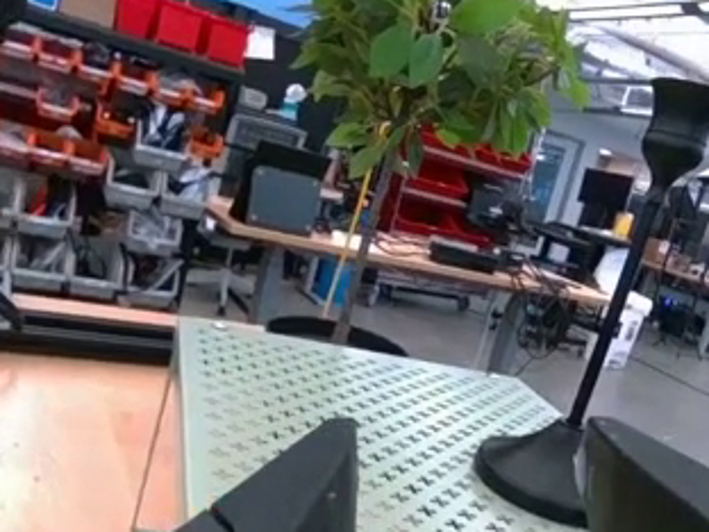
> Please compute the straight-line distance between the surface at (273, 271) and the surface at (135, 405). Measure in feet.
6.9 ft.
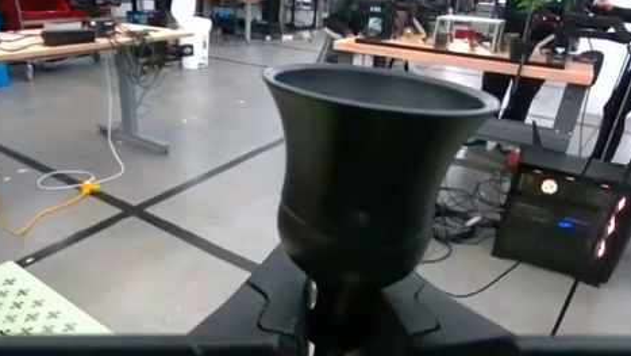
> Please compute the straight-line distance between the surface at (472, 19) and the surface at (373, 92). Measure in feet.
8.1 ft.
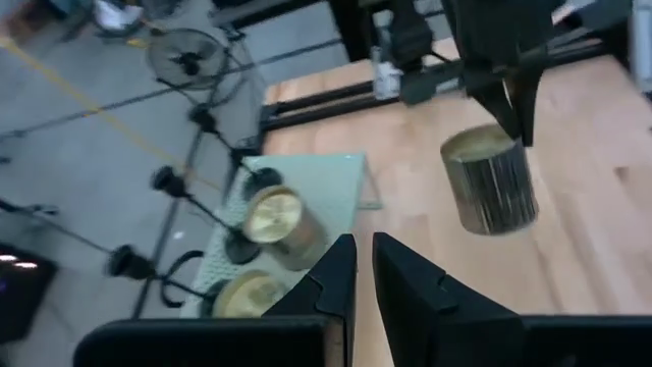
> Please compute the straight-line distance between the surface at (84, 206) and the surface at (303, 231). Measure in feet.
8.4 ft.
